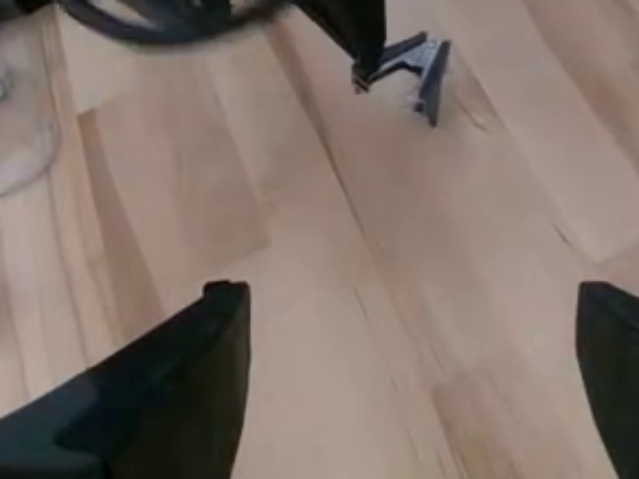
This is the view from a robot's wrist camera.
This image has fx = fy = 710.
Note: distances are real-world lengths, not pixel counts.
Can you estimate how far the point at (471, 273) is from the point at (495, 475)?
92 mm

Straight-line distance, the point at (200, 80) to the point at (424, 475)?
271 mm

what is the distance from camera to the point at (407, 86) minus the distance to the point at (471, 273)
54 mm

How far from the camera would you say the point at (200, 80) is?
447 mm

Which one is farther, camera-wise: the point at (424, 475) or the point at (42, 273)?
the point at (42, 273)

Please tell me the depth of the point at (495, 475) as seen from the camera.
303 mm

how far away is the point at (499, 262) from the point at (407, 86)
118 mm

